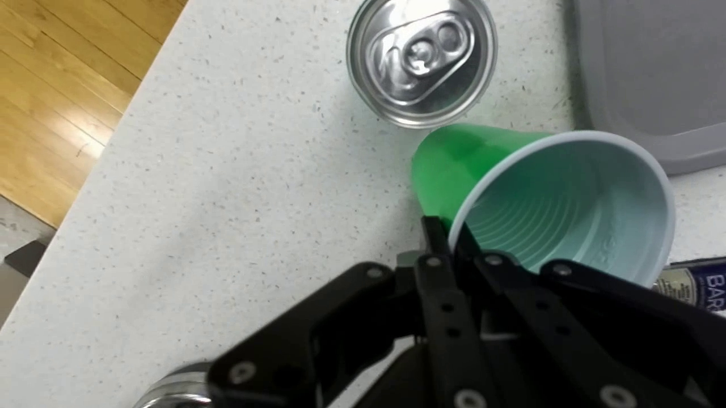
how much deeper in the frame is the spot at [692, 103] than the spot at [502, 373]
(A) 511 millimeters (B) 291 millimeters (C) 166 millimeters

(C)

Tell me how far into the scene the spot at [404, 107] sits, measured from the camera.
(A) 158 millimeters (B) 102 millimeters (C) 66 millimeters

(A)

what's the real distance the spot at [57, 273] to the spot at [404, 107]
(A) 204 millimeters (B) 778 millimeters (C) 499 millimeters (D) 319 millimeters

(D)

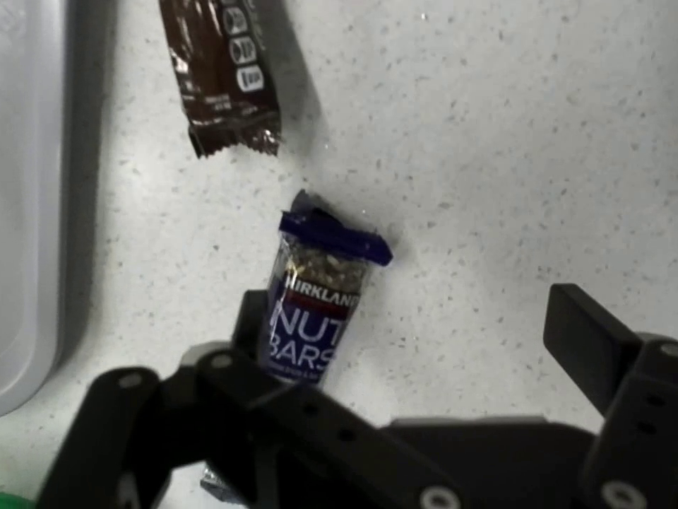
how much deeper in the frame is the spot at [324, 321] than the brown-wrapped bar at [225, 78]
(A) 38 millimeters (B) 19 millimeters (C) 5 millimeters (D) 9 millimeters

(A)

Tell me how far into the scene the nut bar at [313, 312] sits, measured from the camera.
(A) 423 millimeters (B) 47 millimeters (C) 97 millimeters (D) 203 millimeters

(D)

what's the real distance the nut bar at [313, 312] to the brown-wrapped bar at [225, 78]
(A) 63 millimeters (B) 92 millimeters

(B)

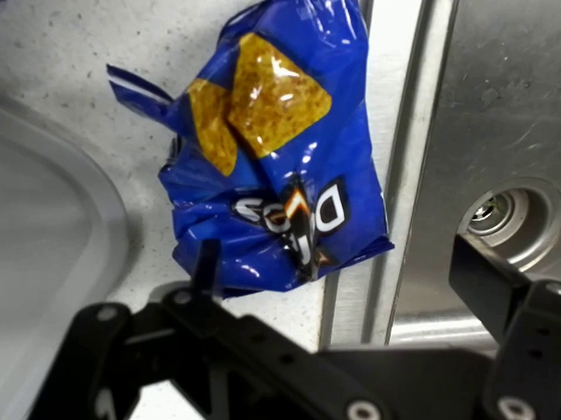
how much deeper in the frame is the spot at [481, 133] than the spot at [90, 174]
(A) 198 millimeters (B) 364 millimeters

(A)

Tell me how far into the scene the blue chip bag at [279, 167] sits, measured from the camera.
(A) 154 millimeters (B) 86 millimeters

(A)

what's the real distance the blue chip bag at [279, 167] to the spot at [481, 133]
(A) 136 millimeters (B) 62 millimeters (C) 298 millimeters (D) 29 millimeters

(C)

